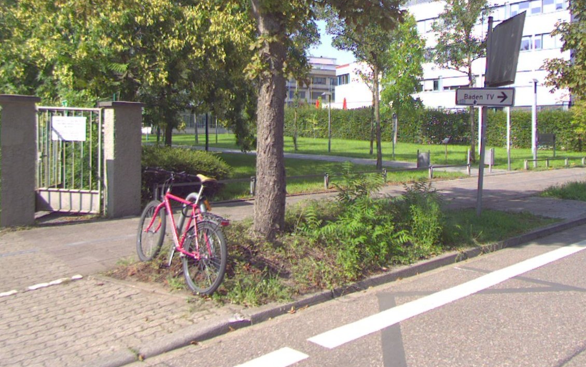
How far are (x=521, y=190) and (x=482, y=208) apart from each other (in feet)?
14.1

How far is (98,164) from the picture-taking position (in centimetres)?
890

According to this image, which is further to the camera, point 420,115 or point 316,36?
point 420,115

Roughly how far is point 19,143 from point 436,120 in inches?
1703

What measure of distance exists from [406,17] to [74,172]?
638 centimetres

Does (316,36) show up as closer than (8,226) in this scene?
No

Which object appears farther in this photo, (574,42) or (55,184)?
(574,42)

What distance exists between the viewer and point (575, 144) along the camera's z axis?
38707 mm

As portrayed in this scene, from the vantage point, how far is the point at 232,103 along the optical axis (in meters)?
19.7

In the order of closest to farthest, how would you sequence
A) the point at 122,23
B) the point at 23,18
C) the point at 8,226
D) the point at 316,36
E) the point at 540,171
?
the point at 8,226 < the point at 122,23 < the point at 23,18 < the point at 540,171 < the point at 316,36

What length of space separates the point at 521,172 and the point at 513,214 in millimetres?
9981

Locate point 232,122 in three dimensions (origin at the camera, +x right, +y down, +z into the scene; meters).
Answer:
(-2.66, -2.56, 22.26)

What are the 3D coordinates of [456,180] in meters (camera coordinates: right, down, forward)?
(4.73, -0.11, 15.21)

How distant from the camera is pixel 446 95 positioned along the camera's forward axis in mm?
52440

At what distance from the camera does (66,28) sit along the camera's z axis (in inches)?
406

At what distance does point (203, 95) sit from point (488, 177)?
30.6 ft

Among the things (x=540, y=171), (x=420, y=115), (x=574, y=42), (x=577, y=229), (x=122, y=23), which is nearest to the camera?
(x=577, y=229)

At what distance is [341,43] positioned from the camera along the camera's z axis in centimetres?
1871

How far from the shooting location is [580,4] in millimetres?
13507

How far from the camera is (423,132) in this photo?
156 feet

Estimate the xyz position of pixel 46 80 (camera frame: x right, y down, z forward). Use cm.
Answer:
(-558, -223, 1130)

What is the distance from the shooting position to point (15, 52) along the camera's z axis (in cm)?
1119

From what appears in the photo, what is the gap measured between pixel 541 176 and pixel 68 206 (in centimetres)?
1486
